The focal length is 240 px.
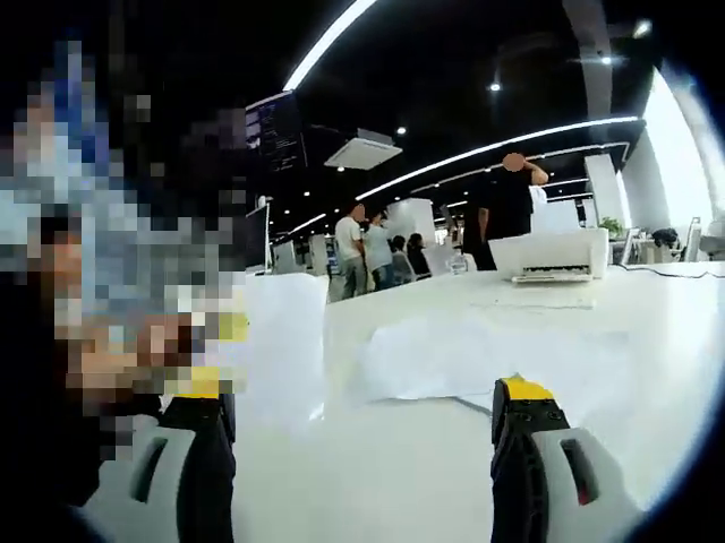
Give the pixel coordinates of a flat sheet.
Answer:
[453,355]

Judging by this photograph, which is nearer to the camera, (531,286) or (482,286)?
(531,286)

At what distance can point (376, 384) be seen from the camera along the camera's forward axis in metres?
0.243

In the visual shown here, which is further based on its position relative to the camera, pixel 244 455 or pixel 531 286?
pixel 531 286

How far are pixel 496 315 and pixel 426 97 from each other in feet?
10.125

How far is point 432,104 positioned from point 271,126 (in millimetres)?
2749

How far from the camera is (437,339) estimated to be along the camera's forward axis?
344 millimetres

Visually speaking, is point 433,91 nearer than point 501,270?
No

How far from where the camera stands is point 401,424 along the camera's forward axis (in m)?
0.166

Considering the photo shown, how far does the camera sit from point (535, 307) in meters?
0.385

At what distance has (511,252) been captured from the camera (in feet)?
2.158

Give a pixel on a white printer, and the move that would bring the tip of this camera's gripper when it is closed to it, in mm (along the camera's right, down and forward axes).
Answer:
(553, 256), offset (575, -115, 435)

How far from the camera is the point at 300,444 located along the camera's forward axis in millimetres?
152

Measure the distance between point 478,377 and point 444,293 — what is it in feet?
1.645

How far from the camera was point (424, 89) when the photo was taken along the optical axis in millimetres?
2178

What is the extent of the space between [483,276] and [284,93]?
1079mm

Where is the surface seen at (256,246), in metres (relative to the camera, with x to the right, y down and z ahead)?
(-0.389, -0.108, 0.807)

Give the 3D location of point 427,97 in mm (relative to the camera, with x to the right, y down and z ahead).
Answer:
(821, -2268, 2340)

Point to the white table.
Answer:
[639, 339]

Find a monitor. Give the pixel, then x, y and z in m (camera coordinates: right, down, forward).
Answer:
[264,235], at (-0.345, -0.139, 0.778)

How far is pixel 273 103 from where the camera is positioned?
69.7 cm
